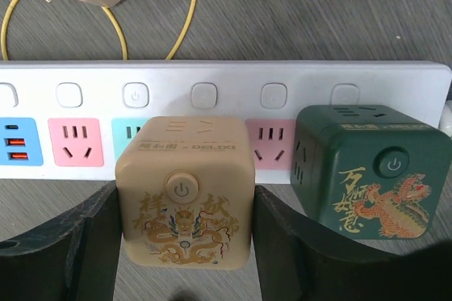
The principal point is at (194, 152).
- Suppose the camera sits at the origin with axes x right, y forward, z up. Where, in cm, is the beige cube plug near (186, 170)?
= -0.3, 12.0, -0.7
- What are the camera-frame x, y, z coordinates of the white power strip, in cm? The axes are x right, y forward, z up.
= -8.2, 20.0, 2.3
